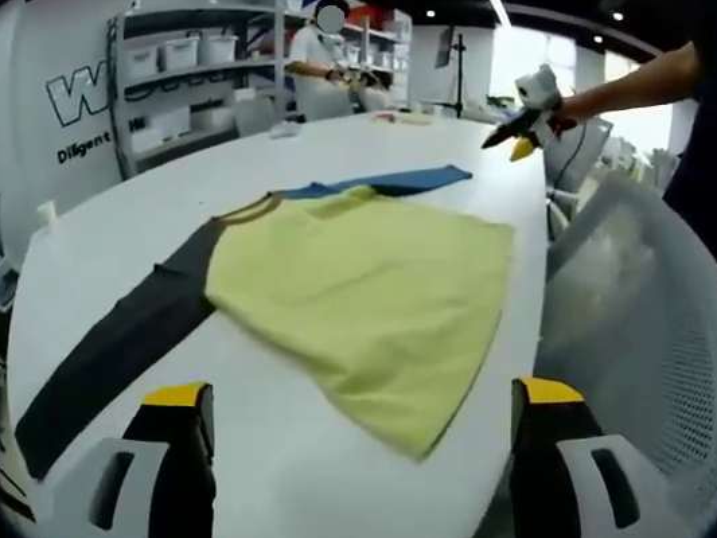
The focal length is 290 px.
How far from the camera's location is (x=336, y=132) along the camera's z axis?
1084 millimetres

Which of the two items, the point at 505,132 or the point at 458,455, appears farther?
the point at 505,132

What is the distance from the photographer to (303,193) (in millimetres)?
506

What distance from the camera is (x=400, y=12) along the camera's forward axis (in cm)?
355.0

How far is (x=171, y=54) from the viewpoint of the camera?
1.27 meters

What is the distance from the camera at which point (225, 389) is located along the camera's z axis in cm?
19.6

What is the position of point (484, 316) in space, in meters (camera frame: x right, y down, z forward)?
(0.124, 0.048, 0.258)

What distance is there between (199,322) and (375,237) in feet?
0.80

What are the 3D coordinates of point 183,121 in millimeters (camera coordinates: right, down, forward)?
(-1484, -1210, 1832)

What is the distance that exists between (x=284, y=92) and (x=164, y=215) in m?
2.42

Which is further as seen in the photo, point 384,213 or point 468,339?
point 384,213

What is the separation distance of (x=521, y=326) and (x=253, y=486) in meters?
0.27

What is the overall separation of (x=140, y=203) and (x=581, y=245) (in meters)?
0.87

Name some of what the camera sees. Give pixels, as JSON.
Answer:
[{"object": "white table", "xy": [105, 242]}]

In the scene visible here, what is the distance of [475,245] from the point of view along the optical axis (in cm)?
36.6

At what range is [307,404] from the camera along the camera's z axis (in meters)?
0.19

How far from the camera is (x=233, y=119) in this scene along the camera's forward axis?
80.52 inches

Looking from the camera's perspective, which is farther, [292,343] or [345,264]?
[345,264]
